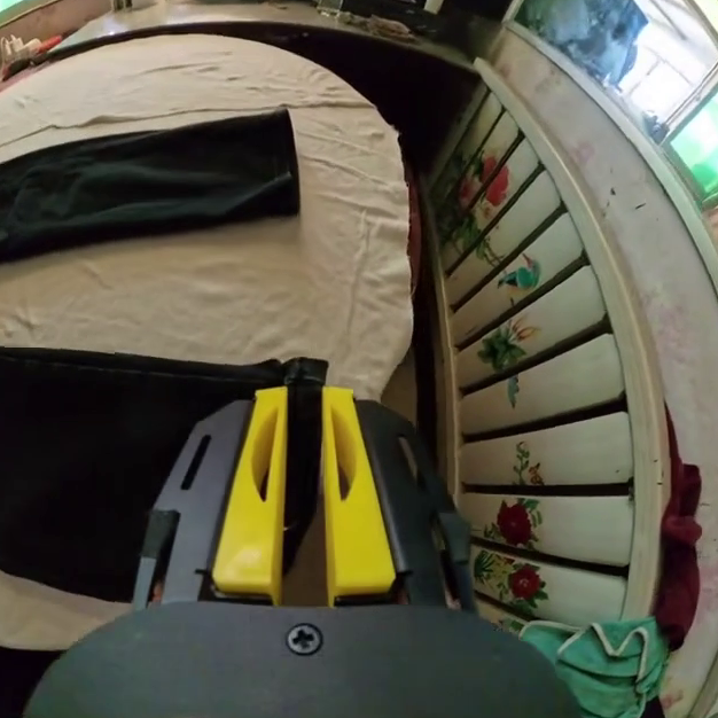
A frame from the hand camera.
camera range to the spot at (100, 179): 31.1 centimeters
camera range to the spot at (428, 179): 119.3 centimeters
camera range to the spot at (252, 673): 3.2 centimeters
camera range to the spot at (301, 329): 33.1 centimeters
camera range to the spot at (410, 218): 43.7 centimeters
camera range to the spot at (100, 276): 28.1 centimeters
